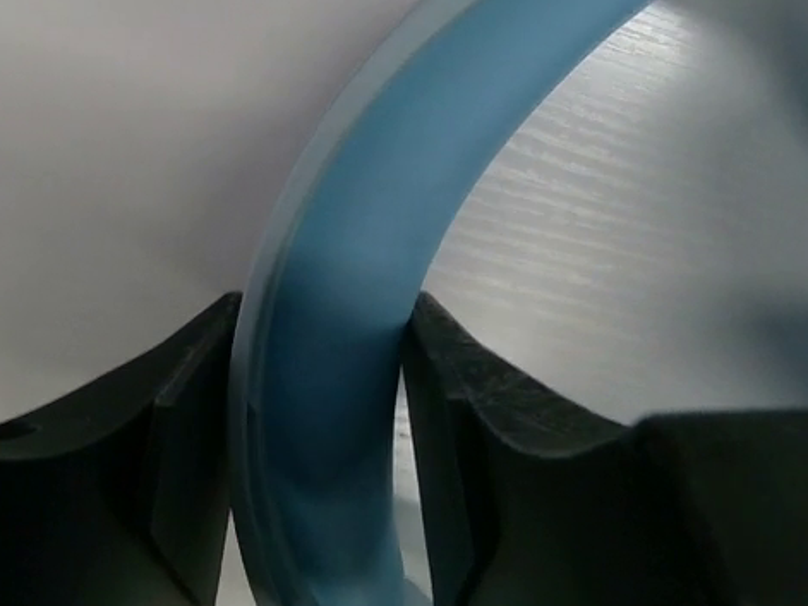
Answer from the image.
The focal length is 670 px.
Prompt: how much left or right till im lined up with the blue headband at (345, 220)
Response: Right by 0.005 m

